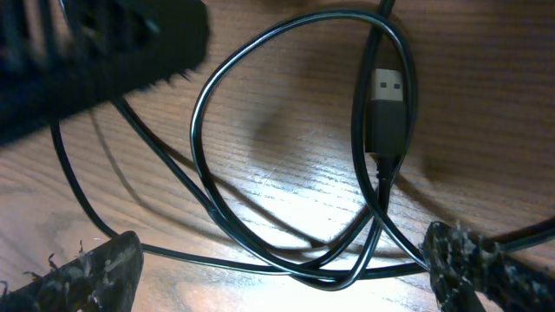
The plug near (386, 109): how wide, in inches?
0.6 in

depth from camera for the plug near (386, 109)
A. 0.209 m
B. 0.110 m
B.

